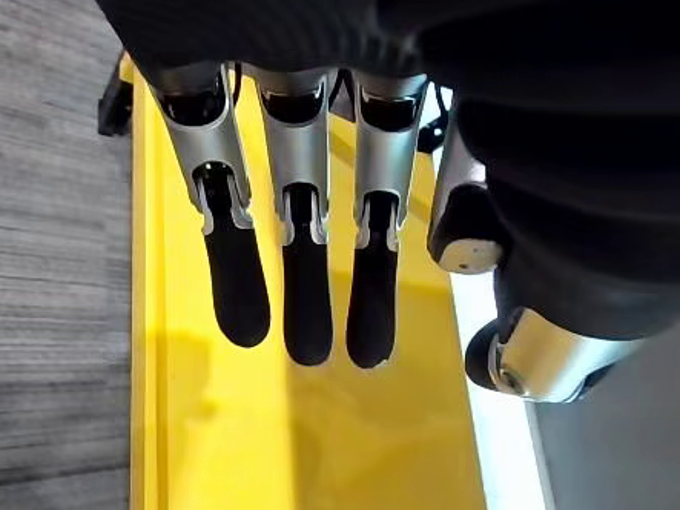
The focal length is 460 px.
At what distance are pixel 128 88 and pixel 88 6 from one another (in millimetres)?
127

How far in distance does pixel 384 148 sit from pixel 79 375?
572 mm

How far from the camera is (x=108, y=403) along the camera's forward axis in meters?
0.58

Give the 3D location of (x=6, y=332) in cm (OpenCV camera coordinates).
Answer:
(-35.9, 8.6, 55.0)

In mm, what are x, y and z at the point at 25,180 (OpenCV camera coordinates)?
(-370, -86, 610)

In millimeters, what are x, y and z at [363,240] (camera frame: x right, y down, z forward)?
(7, -4, 139)

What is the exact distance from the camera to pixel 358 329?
0.14m

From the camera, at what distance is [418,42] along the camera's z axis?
0.06 meters

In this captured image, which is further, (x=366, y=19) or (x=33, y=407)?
(x=33, y=407)

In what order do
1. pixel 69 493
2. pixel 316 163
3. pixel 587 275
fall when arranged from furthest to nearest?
pixel 69 493, pixel 316 163, pixel 587 275

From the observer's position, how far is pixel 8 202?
0.59 m

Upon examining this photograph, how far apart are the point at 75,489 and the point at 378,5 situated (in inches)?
24.81

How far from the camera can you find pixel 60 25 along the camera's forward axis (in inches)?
27.50

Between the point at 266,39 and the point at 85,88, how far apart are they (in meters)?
0.73

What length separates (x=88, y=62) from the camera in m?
0.70

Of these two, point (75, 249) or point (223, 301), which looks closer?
point (223, 301)

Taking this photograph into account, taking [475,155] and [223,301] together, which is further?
[223,301]

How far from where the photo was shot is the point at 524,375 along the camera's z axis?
8.9 cm

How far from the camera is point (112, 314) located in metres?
0.61

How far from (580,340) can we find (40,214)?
666 mm

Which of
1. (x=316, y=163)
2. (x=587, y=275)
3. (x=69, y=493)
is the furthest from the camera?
(x=69, y=493)

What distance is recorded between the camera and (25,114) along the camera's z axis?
2.086ft

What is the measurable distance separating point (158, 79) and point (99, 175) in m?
0.64
